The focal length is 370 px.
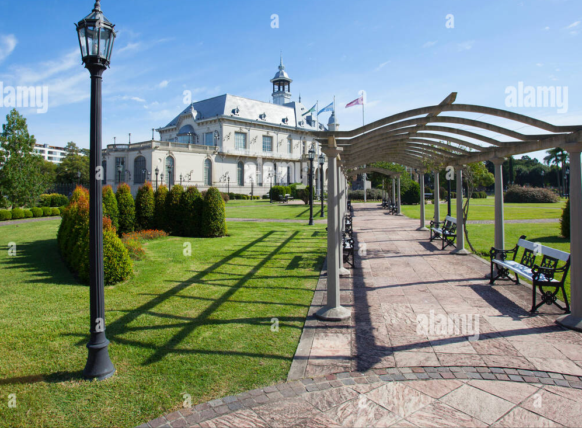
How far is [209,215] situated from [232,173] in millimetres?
46523

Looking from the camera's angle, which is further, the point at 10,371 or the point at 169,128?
the point at 169,128

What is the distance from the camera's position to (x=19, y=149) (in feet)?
99.3

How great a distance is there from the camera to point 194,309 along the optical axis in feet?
19.8

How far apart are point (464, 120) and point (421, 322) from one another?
377cm

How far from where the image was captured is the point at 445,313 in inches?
229

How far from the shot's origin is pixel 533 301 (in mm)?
5755

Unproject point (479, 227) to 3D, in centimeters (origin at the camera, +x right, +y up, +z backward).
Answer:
(819, -56, -1660)

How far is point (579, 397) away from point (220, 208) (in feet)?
39.7

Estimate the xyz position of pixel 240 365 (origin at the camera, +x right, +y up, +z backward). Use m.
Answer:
(-0.56, -1.65, -4.11)

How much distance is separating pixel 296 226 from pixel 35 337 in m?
13.9

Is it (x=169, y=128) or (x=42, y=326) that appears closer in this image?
(x=42, y=326)

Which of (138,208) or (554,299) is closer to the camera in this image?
(554,299)

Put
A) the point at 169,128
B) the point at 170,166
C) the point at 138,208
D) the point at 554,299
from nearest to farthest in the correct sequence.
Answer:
the point at 554,299
the point at 138,208
the point at 170,166
the point at 169,128

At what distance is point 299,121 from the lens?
73.2 meters

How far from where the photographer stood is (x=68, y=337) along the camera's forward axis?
15.9 ft

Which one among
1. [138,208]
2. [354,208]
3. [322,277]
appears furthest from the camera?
[354,208]

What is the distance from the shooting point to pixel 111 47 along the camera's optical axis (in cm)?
382

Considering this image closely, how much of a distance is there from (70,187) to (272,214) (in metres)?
29.3

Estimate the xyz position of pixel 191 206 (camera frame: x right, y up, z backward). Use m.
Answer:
(-3.95, 0.31, -14.46)

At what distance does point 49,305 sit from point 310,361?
466 centimetres

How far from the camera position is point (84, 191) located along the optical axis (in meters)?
10.7

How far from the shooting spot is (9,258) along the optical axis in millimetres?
9647
